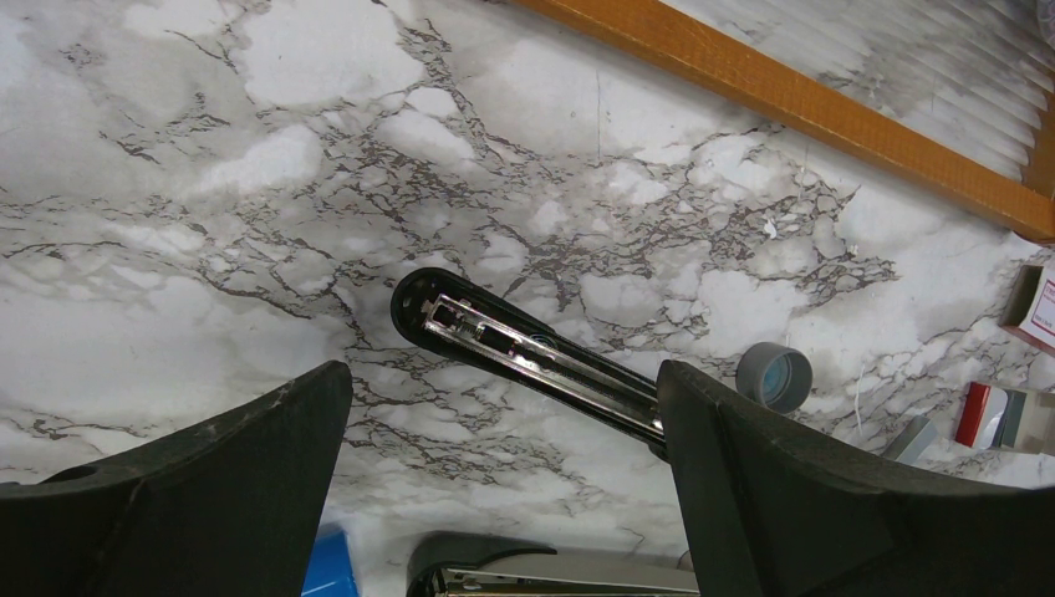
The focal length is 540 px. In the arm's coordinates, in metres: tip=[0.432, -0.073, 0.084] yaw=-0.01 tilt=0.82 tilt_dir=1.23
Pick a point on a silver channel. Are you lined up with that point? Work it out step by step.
Silver channel: at (463, 335)
Going straight down, the gripper lands at: (467, 343)
Error right in the image: about -0.002 m
Error up in the image: about 0.003 m
Image right, in the arm's axes = (cos(yaw), sin(yaw)) = (cos(-0.01), sin(-0.01)) = (1.000, -0.010)
Image up, in the arm's axes = (-sin(yaw), cos(yaw)) = (0.010, 1.000)
Move = error right * image right + error up * image up = -0.002 * (1.000, -0.010) + 0.003 * (0.010, 1.000) = (-0.002, 0.003) m
Target = tip + move = (0.432, -0.073) + (-0.002, 0.003) = (0.430, -0.070) m
Length of the move = sqrt((-0.002)^2 + 0.003^2) = 0.004 m
Lined up (within 0.02 m)? 0.004 < 0.02, so yes
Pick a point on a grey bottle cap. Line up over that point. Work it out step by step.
Grey bottle cap: at (774, 372)
Going straight down, the gripper lands at: (467, 343)
Error right in the image: about 0.148 m
Error up in the image: about -0.025 m
Image right, in the arm's axes = (cos(yaw), sin(yaw)) = (cos(-0.01), sin(-0.01)) = (1.000, -0.010)
Image up, in the arm's axes = (-sin(yaw), cos(yaw)) = (0.010, 1.000)
Move = error right * image right + error up * image up = 0.148 * (1.000, -0.010) + (-0.025) * (0.010, 1.000) = (0.148, -0.026) m
Target = tip + move = (0.432, -0.073) + (0.148, -0.026) = (0.580, -0.099) m
Length of the move = sqrt(0.148^2 + (-0.026)^2) = 0.150 m
Lined up already (within 0.02 m)? 0.150 >= 0.02, so no
